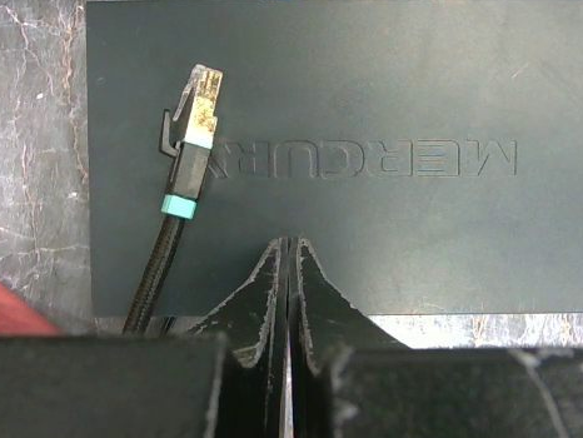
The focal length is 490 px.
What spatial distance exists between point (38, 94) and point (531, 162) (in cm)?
17.6

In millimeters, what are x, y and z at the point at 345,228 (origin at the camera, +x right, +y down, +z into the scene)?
(17, 3, 153)

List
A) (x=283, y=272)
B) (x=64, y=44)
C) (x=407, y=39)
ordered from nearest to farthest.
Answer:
1. (x=283, y=272)
2. (x=407, y=39)
3. (x=64, y=44)

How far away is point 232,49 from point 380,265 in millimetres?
82

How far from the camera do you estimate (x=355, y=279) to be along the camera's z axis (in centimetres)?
15.5

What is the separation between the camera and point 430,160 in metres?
0.151

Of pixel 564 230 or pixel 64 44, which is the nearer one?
pixel 564 230

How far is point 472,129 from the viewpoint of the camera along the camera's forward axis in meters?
0.150

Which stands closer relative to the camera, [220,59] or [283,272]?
[283,272]

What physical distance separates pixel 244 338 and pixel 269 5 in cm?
10.9

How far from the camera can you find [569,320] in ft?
0.592

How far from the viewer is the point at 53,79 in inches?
7.21

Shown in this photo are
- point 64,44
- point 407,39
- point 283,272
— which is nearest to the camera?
point 283,272

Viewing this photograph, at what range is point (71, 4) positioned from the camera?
0.182 m

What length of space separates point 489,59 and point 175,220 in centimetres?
10.7

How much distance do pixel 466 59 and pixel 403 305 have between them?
79 millimetres

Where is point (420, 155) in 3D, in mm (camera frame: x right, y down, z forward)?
(40, -20, 151)

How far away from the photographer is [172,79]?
151 millimetres

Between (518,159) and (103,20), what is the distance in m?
0.136

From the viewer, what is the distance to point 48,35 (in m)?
0.183

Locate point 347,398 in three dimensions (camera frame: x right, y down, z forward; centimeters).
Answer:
(0.4, 1.2, 3.3)

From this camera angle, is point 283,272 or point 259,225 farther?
point 259,225

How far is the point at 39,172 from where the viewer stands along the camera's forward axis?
184mm
